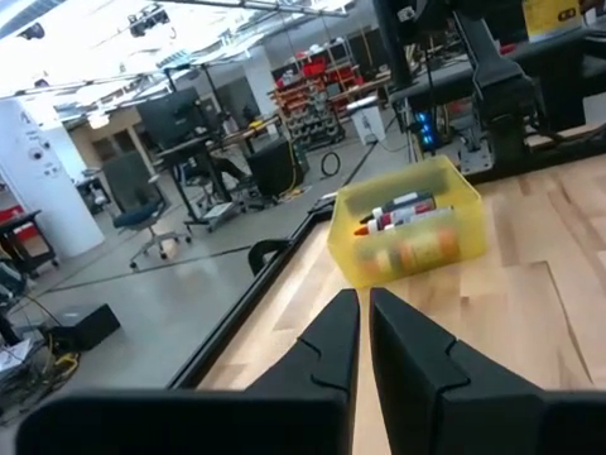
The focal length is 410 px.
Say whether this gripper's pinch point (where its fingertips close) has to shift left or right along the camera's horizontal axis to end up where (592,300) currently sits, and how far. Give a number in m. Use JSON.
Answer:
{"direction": "right", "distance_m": 0.225}

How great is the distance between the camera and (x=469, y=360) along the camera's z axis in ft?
0.21

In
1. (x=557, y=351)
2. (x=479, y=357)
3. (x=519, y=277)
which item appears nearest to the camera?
(x=479, y=357)

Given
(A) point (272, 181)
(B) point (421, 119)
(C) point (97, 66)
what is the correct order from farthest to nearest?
(C) point (97, 66) > (A) point (272, 181) > (B) point (421, 119)

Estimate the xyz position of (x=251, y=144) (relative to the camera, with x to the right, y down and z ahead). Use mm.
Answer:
(-596, -974, 4878)

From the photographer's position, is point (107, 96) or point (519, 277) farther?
point (107, 96)

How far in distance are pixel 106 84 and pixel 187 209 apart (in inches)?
80.52

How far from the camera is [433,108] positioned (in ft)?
3.34

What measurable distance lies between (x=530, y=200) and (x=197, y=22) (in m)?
5.75

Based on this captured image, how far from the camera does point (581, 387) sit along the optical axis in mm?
259

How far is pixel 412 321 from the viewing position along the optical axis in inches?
3.23

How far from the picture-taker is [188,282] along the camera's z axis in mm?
3434

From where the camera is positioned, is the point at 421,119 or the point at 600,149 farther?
the point at 421,119

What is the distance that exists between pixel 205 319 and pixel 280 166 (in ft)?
8.02

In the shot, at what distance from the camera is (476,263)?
0.45 m

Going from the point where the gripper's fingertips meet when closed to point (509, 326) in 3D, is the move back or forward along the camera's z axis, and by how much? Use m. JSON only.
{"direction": "forward", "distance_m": 0.228}

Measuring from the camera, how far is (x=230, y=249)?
3796 mm

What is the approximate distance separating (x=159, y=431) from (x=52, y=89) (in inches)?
249.64

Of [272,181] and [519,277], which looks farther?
[272,181]

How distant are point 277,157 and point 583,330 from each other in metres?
4.51

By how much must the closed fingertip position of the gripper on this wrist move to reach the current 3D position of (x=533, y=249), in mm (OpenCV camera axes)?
(232, 4, 317)

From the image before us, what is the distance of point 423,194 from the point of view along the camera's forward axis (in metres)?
0.61

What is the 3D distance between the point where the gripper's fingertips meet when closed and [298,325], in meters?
0.38

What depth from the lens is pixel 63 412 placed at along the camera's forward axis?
0.04m

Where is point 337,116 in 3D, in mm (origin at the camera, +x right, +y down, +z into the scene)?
(502, -1578, 5844)

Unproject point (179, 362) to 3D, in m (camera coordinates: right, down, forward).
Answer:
(-0.680, 0.746, 2.297)

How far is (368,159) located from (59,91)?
397.2 cm
